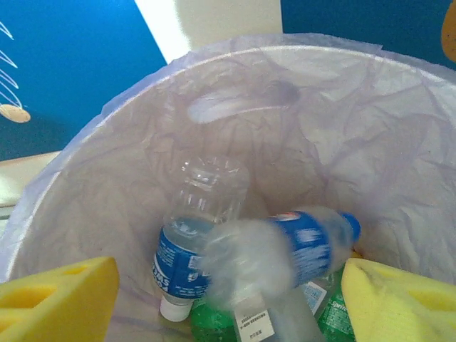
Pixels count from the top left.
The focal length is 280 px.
Relative to where the jaws point in the wrist view, the bag liner at <342, 128> is 0.6 centimeters up.
The z-distance from the camera to the bag liner at <342, 128> is 21.2 centimeters.
To bring the tool in line with the white-capped bottle at <192, 242>, nudge it left.
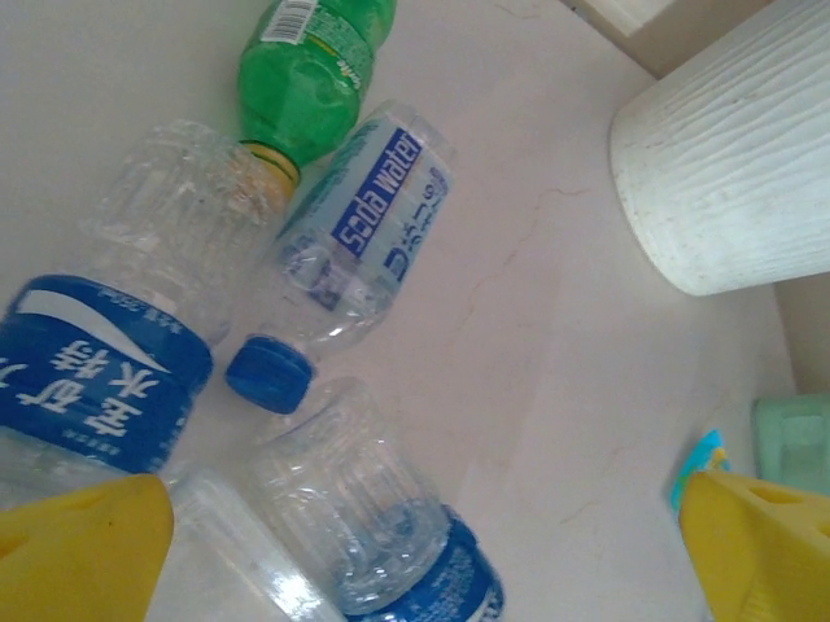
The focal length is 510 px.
Relative to where the jaws point in the wrist view, the green bottle at <313, 66> is 7.2 centimeters up.
The z-distance from the camera to the green bottle at <313, 66> is 22.3 centimeters.
To bring the tool in line with the green bottle at <313, 66>, nudge it left.
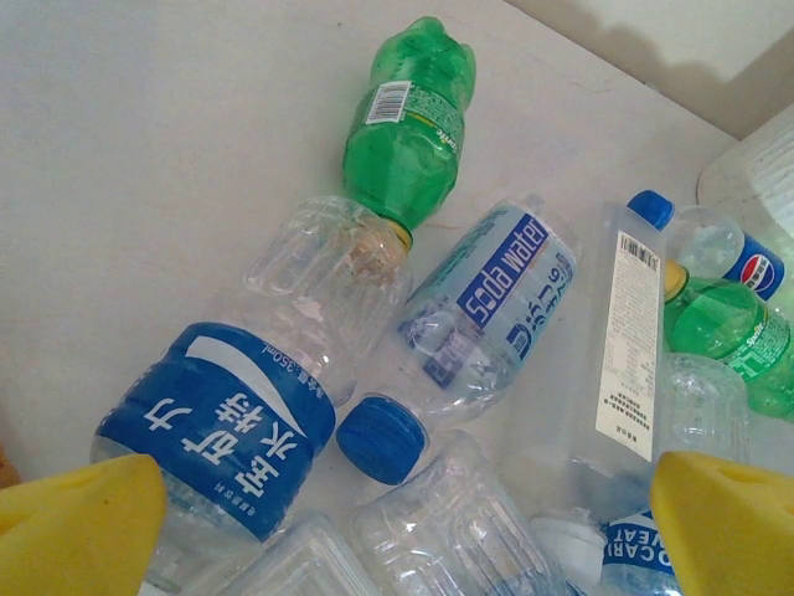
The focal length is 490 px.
Relative to where the jaws point in the wrist view, the green bottle at <410, 126> is 4.5 centimeters up.
The z-distance from the camera to the green bottle at <410, 126> is 23.0 centimeters.
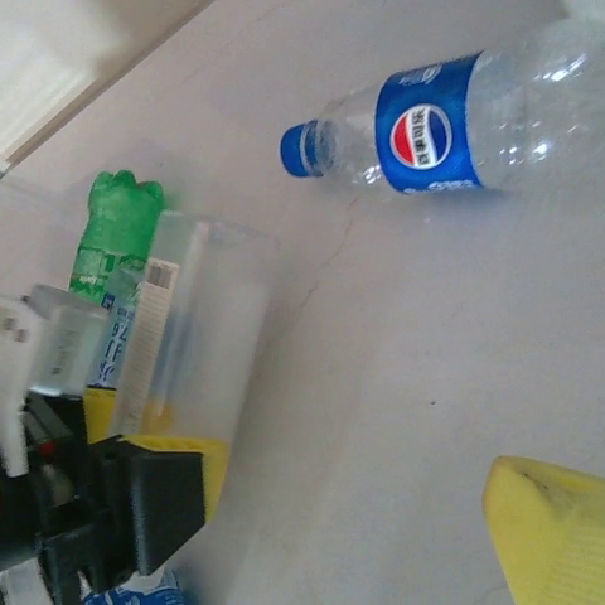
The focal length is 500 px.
Relative to where the jaws point in the wrist view, the Pepsi bottle at <437, 120> is 4.8 centimeters up.
The z-distance from the camera to the Pepsi bottle at <437, 120> is 20.2 centimeters.
